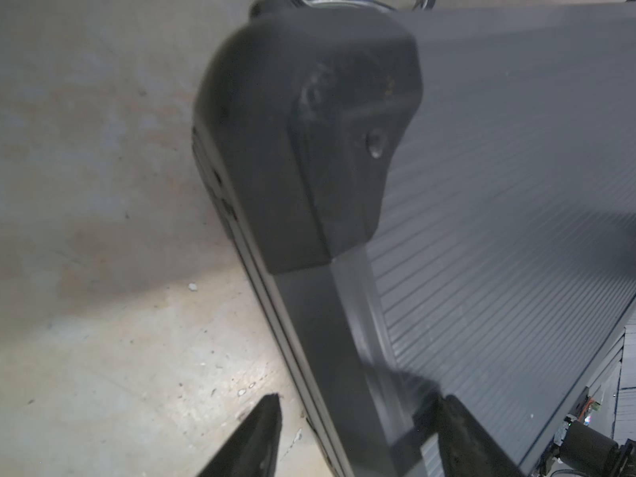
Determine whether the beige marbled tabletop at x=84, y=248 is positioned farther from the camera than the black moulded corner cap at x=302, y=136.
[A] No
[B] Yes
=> B
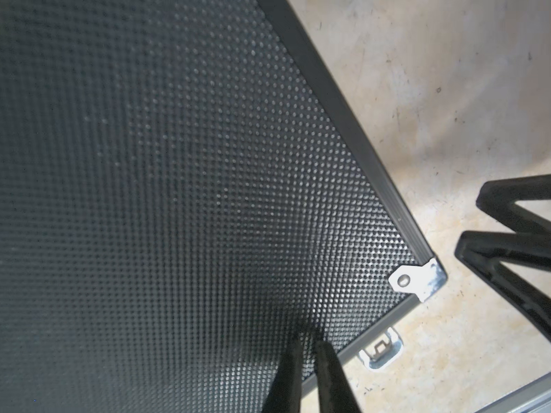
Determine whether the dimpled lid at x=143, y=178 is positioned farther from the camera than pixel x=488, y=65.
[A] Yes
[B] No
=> B
